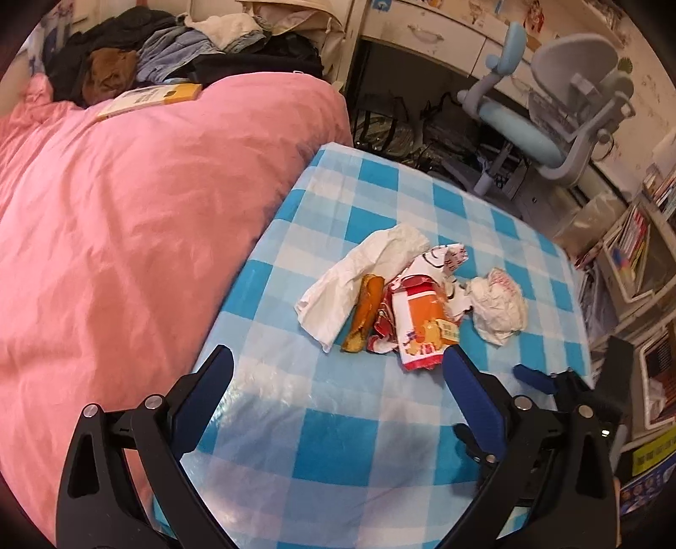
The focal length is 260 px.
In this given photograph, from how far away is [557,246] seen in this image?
0.375 meters

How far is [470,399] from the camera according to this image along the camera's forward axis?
0.261ft

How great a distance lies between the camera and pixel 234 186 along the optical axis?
0.811 feet

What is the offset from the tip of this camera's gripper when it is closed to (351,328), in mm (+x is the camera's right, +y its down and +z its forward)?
(12, 8, 75)

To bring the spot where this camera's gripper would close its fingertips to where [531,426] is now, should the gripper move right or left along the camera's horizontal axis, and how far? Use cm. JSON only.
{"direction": "right", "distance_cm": 5.7}

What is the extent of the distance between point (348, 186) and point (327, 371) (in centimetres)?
22.7

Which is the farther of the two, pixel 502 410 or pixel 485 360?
pixel 485 360

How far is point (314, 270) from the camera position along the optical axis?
0.239 meters

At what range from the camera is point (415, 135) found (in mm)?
1142

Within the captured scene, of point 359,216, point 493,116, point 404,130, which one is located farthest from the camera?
point 404,130

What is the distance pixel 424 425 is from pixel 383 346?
3.07 inches

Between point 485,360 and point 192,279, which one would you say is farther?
point 485,360

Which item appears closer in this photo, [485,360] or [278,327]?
[278,327]

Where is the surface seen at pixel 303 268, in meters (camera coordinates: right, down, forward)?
(-0.030, -0.006, 0.238)

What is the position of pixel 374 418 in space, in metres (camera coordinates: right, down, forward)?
(0.029, 0.110, 0.177)

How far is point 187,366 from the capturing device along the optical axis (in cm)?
16.4

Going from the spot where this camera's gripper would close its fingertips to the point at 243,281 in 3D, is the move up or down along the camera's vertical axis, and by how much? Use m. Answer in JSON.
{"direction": "up", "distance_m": 0.030}

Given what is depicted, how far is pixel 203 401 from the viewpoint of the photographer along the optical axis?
0.255ft

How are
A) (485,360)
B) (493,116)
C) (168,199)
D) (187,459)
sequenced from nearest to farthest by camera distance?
(187,459) < (168,199) < (485,360) < (493,116)

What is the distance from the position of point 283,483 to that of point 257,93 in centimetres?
50.6

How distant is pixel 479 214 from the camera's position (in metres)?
0.361

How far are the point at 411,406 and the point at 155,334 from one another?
20.7 cm

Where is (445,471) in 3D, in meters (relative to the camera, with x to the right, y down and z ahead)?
(0.091, 0.164, 0.157)

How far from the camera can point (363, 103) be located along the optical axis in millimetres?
1151

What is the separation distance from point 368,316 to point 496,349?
155 mm

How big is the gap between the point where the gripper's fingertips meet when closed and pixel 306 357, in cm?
7.3

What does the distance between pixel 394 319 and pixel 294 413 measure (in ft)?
0.372
